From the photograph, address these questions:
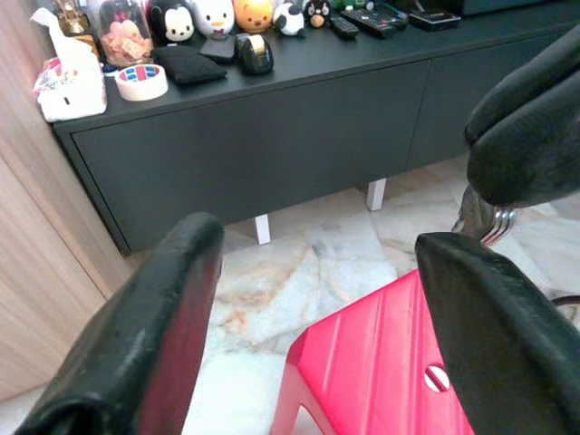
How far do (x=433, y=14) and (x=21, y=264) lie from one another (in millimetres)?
1074

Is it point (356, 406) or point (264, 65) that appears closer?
point (356, 406)

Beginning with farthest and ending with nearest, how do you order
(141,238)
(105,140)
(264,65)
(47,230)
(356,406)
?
1. (141,238)
2. (264,65)
3. (105,140)
4. (47,230)
5. (356,406)

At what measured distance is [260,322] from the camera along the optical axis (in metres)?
0.958

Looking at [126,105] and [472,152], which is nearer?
[472,152]

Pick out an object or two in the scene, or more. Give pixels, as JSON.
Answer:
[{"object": "keys", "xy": [487, 220]}]

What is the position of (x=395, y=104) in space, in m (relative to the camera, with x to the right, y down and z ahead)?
(0.245, -0.266, 0.879)

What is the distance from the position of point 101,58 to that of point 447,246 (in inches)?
35.99

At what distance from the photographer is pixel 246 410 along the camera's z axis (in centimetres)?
80.0

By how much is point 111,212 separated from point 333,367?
1.854 ft

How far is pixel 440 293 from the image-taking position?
8.9 cm

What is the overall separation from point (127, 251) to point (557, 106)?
0.879 metres

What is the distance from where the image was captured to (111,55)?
77.1 cm

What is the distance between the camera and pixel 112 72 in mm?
757

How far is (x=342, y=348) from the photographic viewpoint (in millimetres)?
447

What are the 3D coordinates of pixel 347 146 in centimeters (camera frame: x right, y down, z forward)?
(13.2, -17.0, 90.2)

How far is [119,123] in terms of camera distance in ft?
2.130

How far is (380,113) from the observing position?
87.9cm
